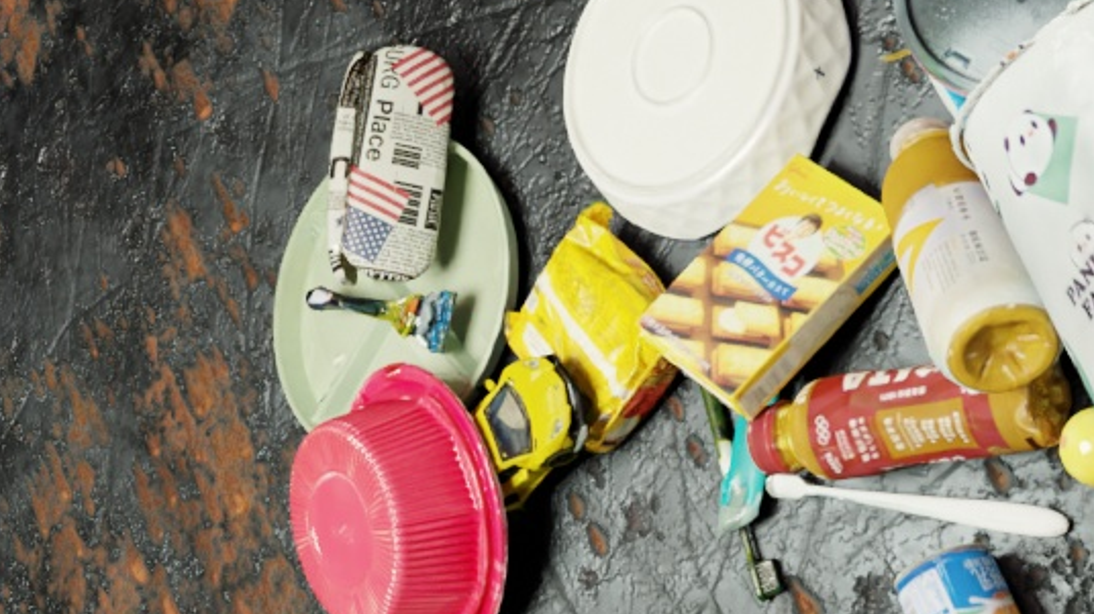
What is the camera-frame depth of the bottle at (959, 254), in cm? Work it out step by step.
Edges: (892, 136), (1017, 389)
Actual size parallel to the image plane ≈ 14.4 cm
Size in pixels = √((1017 − 892)² + (389 − 136)²) = 282 px
Focal length ≈ 1870 px
Depth = focal length × actual size / size in pixels = 1870 × 14.4 / 282 = 95.5 cm
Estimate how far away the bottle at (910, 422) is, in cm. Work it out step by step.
Edges: (748, 441), (1071, 394)
Actual size parallel to the image plane ≈ 17.3 cm
Size in pixels = √((1071 − 748)² + (441 − 394)²) = 326 px
Depth = focal length × actual size / size in pixels = 1870 × 17.3 / 326 = 99.2 cm
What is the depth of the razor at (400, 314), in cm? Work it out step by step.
Edges: (306, 306), (455, 310)
Actual size parallel to the image plane ≈ 10.0 cm
Size in pixels = √((455 − 306)² + (310 − 306)²) = 149 px
Depth = focal length × actual size / size in pixels = 1870 × 10.0 / 149 = 125.5 cm
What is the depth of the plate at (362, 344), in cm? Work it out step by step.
Edges: (457, 143), (459, 395)
Actual size parallel to the image plane ≈ 17.3 cm
Size in pixels = √((459 − 457)² + (395 − 143)²) = 252 px
Depth = focal length × actual size / size in pixels = 1870 × 17.3 / 252 = 128.4 cm
